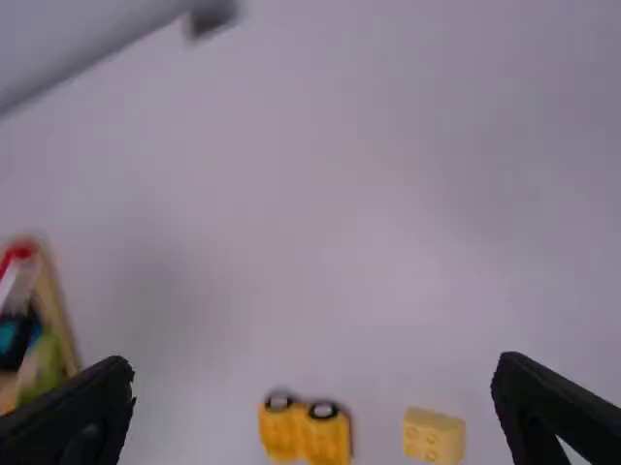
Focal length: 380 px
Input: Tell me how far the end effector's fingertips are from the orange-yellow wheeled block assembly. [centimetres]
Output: approximately 30.7cm
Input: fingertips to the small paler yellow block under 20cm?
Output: no
